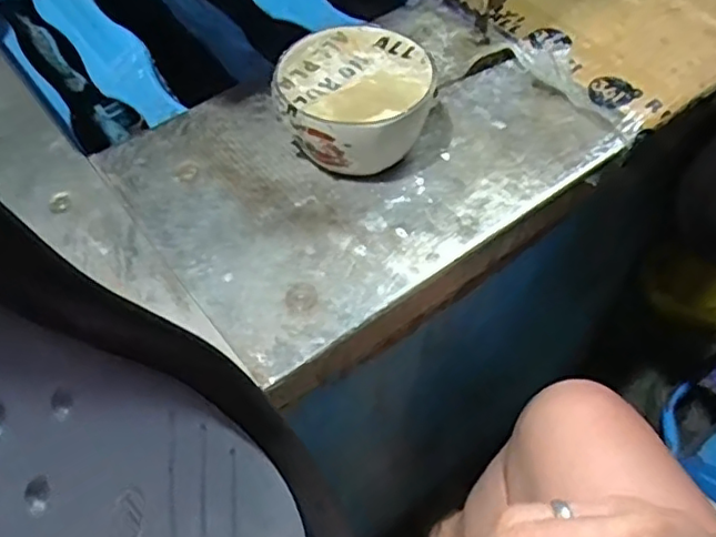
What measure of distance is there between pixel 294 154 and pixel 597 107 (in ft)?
0.771

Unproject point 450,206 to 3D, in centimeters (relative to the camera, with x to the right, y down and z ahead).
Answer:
(6.3, -4.2, 46.0)

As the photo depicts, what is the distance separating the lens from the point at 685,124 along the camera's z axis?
0.548m

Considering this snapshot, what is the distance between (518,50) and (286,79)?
0.210m

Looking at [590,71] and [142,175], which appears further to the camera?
[590,71]

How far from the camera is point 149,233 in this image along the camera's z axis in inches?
18.00

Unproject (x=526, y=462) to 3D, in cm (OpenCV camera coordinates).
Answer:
(14.0, 16.1, 55.8)

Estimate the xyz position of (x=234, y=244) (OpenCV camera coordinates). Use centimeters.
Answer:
(-8.2, -1.6, 44.7)

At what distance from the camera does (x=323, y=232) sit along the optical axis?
44.9 cm

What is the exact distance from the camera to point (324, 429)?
49.3 centimetres

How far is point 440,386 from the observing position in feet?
2.041

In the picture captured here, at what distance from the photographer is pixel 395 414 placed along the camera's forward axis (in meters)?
0.592

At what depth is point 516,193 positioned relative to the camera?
0.469 metres

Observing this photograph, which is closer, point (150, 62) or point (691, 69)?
point (691, 69)

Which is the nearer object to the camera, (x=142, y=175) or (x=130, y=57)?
(x=142, y=175)

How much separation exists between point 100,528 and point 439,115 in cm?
41.7

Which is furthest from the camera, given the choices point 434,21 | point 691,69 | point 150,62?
point 150,62

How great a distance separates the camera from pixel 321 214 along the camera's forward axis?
0.460m

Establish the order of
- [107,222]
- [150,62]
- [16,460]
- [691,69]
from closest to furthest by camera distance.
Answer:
[16,460]
[107,222]
[691,69]
[150,62]

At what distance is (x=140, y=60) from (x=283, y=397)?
0.417 m

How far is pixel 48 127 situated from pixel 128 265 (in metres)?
0.160

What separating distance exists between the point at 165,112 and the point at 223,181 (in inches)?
6.76

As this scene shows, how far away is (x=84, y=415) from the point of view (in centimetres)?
16.6
